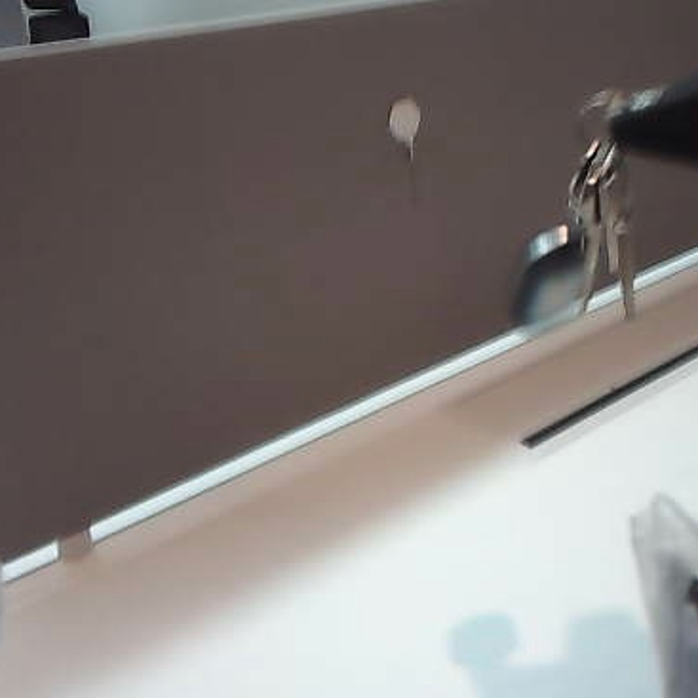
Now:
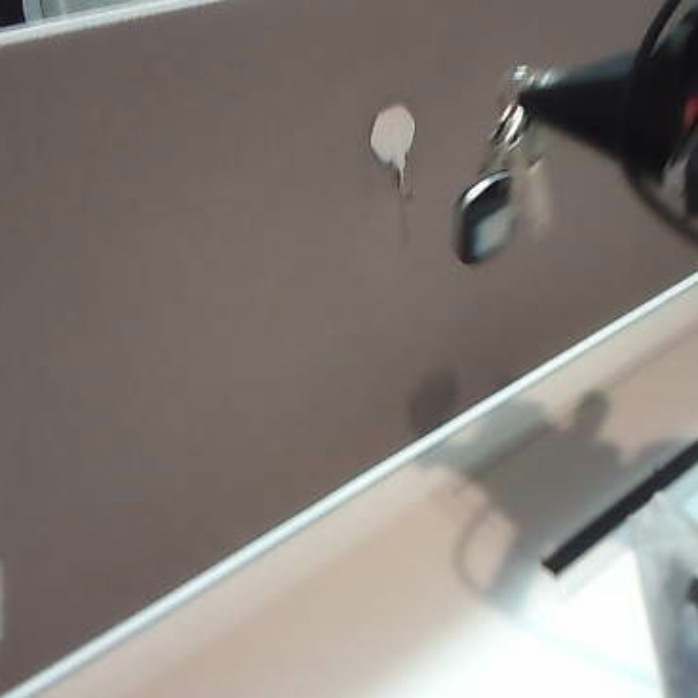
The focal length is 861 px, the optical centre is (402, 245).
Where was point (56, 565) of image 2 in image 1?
[169, 407]
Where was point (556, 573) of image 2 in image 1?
[531, 446]
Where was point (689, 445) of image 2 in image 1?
[641, 374]
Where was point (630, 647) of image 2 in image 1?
[583, 483]
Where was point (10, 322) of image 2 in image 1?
[153, 218]
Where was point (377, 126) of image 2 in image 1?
[393, 115]
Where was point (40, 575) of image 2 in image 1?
[159, 412]
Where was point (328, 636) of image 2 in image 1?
[359, 483]
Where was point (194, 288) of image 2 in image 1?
[268, 214]
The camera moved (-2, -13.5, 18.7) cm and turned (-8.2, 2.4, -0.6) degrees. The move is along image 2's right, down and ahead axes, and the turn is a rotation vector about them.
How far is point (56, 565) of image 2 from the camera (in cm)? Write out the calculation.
In image 1: (169, 407)
Lens distortion: small
With the camera's turn undone = (169, 407) rotated by (8.2, -2.4, 0.6) degrees = (133, 280)
Disparity in y = 280 − 565 = -285 px
Pixels from centre = 280 − 245 = 35 px
Depth = (focal length × move down − pixels from centre × move ahead) / disparity = (861 × (-13.5) − 35 × 18.7) / (-285) = (-11623.5 − 654.5) / (-285) = -12278 / (-285) = 43.1 cm
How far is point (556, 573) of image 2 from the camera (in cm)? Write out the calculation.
In image 1: (531, 446)
Lens distortion: small
With the camera's turn undone = (531, 446) rotated by (8.2, -2.4, 0.6) degrees = (490, 320)
Disparity in y = 320 − 573 = -253 px
Pixels from centre = 320 − 245 = 75 px
Depth = (focal length × move down − pixels from centre × move ahead) / disparity = (861 × (-13.5) − 75 × 18.7) / (-253) = (-11623.5 − 1402.5) / (-253) = -13026 / (-253) = 51.5 cm
